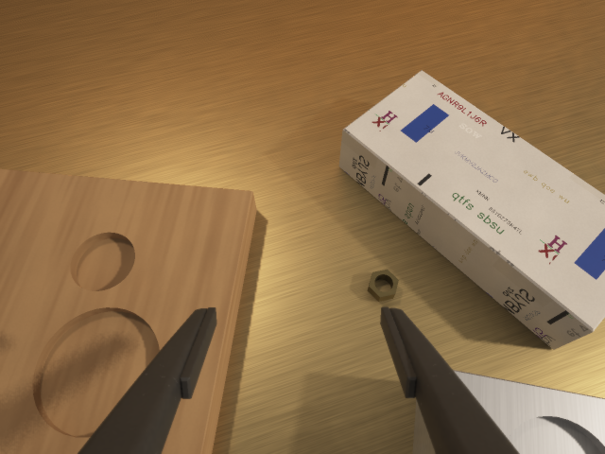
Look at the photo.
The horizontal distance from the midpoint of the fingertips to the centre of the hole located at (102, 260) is 10.3 centimeters.
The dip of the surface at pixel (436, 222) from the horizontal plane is 90 deg.
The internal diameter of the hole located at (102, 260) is 2.9 centimeters.
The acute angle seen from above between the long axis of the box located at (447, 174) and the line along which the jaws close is 48 deg.
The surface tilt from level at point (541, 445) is 0 deg.
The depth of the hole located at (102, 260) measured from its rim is 0.6 centimeters.
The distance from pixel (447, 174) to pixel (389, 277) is 5.5 centimeters.
